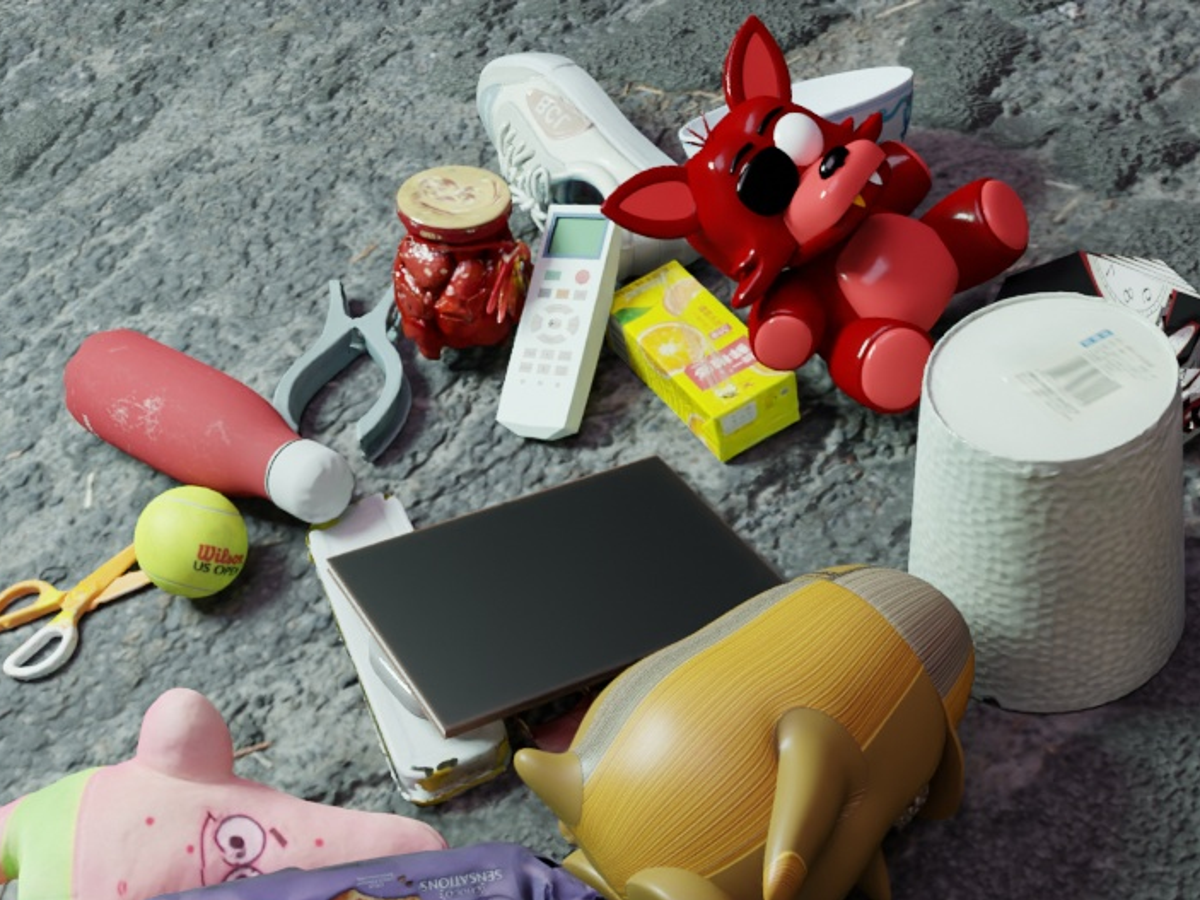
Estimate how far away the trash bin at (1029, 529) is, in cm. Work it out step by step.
Endpoints: (1047, 291), (1045, 714)
Real span ~ 19.6 cm
Apparent span = sqrt((1047 - 1045)**2 + (714 - 291)**2) = 423 px
Focal length ~ 1570 px
Depth = focal length * real span / apparent span = 1570 * 19.6 / 423 = 72.7 cm
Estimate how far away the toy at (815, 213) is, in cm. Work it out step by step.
Endpoints: (616, 188), (916, 402)
Real span ~ 20.3 cm
Apparent span = sqrt((916 - 616)**2 + (402 - 188)**2) = 369 px
Depth = focal length * real span / apparent span = 1570 * 20.3 / 369 = 86.4 cm
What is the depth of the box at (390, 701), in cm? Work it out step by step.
Endpoints: (340, 516), (466, 792)
Real span ~ 16.6 cm
Apparent span = sqrt((466 - 340)**2 + (792 - 516)**2) = 303 px
Depth = focal length * real span / apparent span = 1570 * 16.6 / 303 = 86.0 cm
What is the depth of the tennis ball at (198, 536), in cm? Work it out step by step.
Endpoints: (132, 543), (249, 542)
Real span ~ 6.8 cm
Apparent span = sqrt((249 - 132)**2 + (543 - 542)**2) = 117 px
Depth = focal length * real span / apparent span = 1570 * 6.8 / 117 = 91.2 cm
